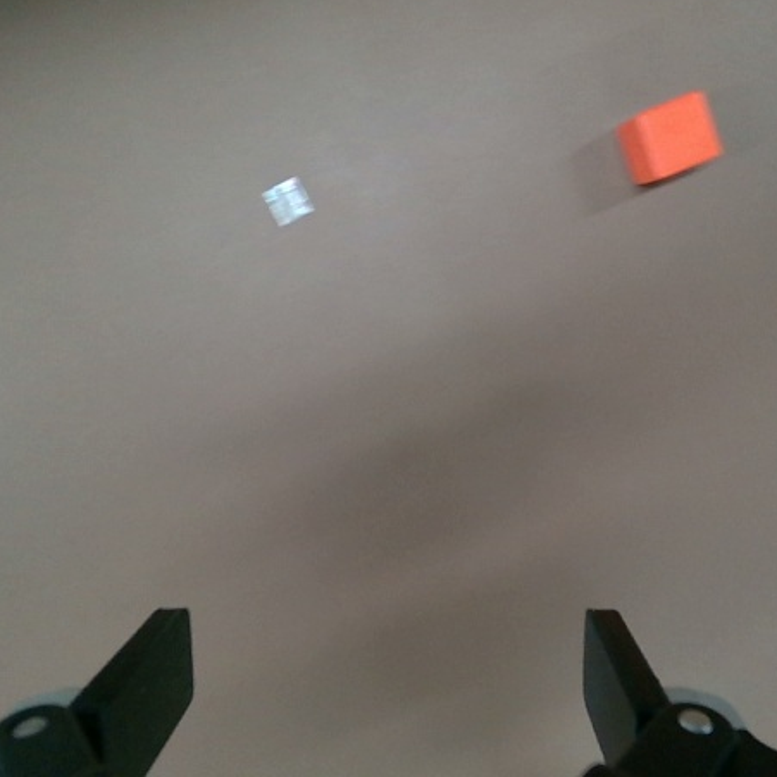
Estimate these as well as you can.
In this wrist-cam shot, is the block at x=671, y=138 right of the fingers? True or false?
True

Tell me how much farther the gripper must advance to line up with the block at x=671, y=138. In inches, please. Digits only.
13.3

